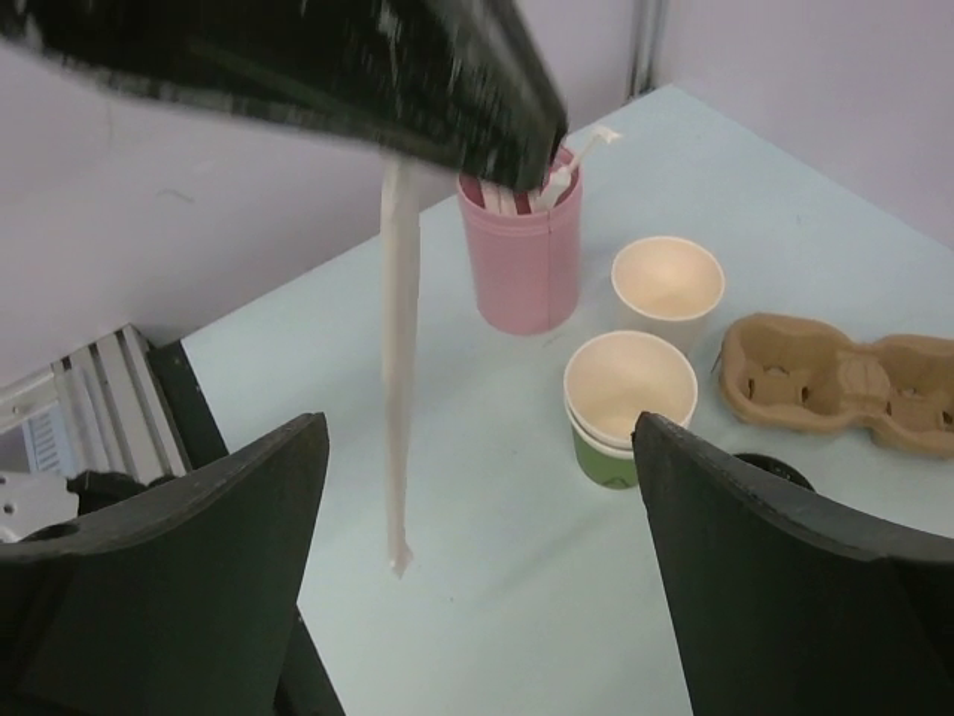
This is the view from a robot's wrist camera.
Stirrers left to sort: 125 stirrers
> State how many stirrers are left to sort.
There are 125 stirrers left to sort.
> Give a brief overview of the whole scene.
A pale table next to a light wall holds a pink container with white sticks in it, some cream cups and a brown molded carrier. Dark gripper fingers come in from the bottom corners, and a blurry dark object with a thin white strip below it crosses the top left. Ridged metal parts show at the left edge.
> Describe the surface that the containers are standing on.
They are standing on a smooth, pale bluish-white tabletop.
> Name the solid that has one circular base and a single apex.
A cone.
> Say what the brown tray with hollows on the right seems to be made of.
It seems to be made of molded cardboard or paper pulp.
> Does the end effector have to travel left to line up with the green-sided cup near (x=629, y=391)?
no
